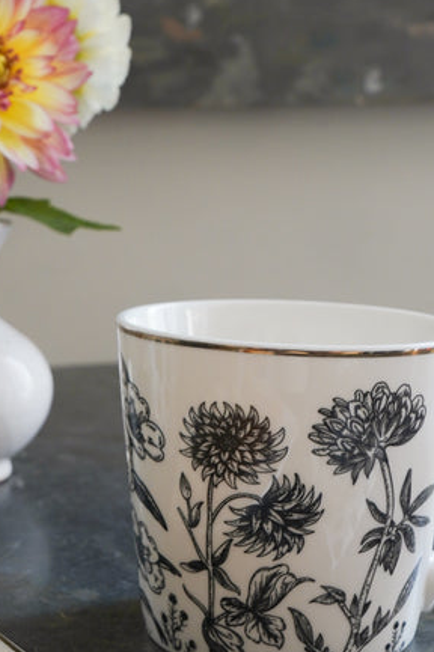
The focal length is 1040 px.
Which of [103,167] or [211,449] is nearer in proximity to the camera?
[211,449]

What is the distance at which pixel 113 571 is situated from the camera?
518 millimetres

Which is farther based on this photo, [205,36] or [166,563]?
[205,36]

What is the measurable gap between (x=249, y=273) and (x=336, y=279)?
0.55 ft

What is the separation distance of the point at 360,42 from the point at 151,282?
60cm

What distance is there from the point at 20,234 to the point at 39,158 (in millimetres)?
1487

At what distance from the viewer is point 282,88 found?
1.84 m

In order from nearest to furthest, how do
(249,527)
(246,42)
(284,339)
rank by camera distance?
(249,527)
(284,339)
(246,42)

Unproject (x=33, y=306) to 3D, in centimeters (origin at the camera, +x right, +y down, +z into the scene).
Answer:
(-36, -4, 210)

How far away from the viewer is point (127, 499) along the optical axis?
64cm

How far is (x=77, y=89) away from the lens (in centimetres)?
66

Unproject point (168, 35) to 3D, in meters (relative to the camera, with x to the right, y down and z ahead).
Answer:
(-0.09, -0.52, 1.89)

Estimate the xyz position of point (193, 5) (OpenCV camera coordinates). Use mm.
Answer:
(-40, -570, 1872)

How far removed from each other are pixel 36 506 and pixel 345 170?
1.37 m

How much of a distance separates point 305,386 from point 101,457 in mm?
381

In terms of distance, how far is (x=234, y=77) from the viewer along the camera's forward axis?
6.11 feet

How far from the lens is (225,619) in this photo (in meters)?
0.40

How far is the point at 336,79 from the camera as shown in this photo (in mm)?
1809

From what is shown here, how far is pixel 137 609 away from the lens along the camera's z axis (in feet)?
1.54

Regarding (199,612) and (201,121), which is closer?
(199,612)

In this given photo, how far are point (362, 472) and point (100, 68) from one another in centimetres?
39

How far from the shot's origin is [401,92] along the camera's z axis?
178cm

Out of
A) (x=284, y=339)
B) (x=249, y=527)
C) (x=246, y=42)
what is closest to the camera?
(x=249, y=527)
